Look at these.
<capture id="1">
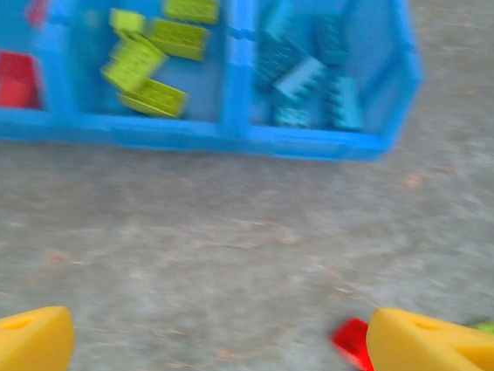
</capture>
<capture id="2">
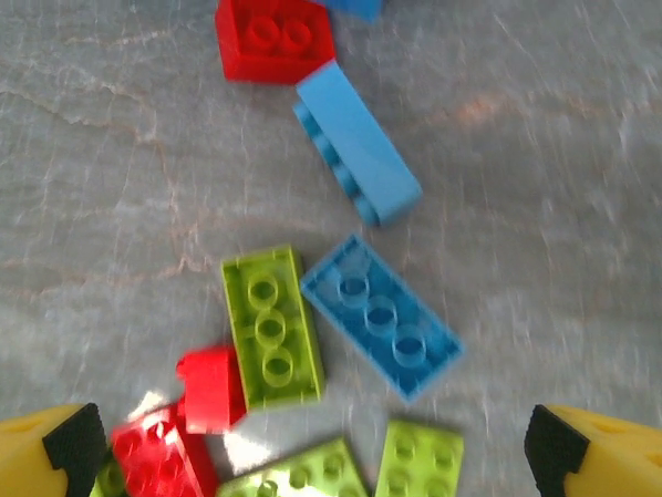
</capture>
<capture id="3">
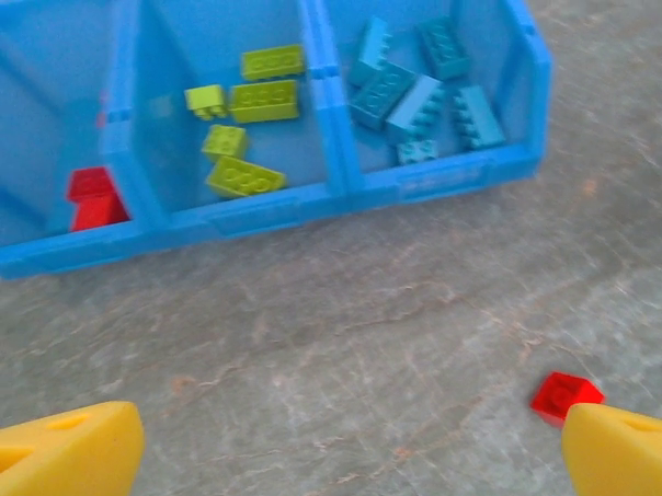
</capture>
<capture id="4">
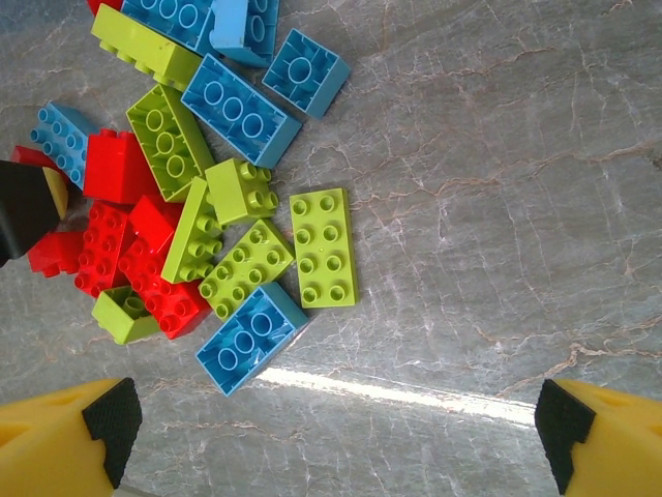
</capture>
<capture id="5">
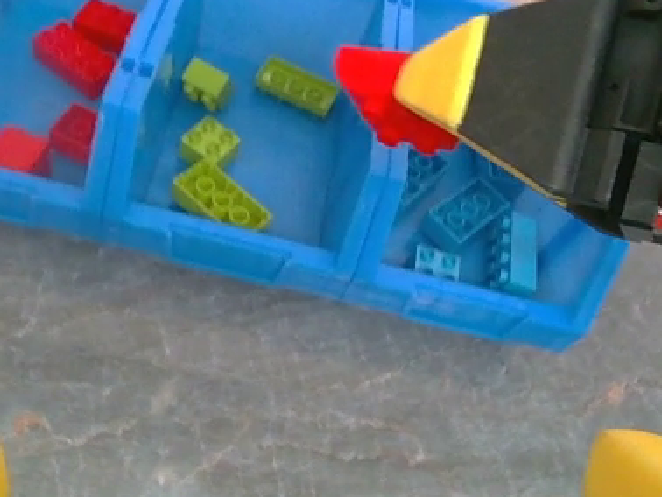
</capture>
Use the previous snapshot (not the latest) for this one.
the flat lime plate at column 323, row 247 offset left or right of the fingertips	left: 0.7 cm
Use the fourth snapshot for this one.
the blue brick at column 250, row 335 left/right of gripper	left
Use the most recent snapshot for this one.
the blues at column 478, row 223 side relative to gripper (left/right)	right
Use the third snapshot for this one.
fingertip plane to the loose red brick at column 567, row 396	15.0 cm
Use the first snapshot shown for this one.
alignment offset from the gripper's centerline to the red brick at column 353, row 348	right: 11.3 cm; down: 16.9 cm
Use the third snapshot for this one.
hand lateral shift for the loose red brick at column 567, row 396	right: 14.3 cm
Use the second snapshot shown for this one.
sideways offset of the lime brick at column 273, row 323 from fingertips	left: 1.7 cm
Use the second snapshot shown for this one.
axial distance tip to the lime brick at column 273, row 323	8.5 cm
